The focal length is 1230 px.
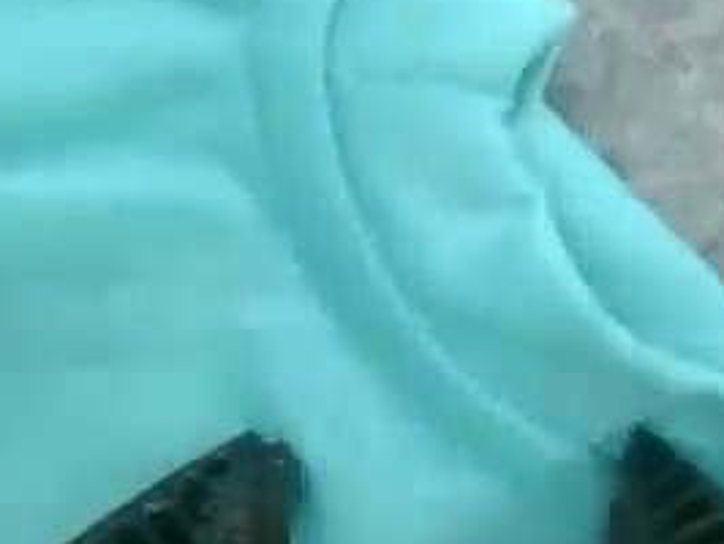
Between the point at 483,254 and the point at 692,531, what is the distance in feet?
0.104

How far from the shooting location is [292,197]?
0.118 m

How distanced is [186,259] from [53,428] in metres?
0.023

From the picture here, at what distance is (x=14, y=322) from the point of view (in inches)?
4.81

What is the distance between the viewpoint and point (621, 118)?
0.395 feet

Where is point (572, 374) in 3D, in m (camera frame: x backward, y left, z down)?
(-0.121, -0.021, 0.010)

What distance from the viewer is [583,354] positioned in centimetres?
12.0

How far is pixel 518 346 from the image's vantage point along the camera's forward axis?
0.395 feet

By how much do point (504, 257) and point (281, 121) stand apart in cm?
2.5

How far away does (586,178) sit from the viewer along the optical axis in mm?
118

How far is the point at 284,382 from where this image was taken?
4.94 inches

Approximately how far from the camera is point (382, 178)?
0.117m

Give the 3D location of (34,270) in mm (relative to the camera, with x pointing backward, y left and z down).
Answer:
(-120, 32, 0)

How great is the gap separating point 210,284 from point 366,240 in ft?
0.053

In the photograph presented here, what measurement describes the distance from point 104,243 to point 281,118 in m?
0.021

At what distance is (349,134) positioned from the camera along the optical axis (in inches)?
4.54

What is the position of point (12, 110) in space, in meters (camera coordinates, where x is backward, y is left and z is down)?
(-0.114, 0.032, -0.015)
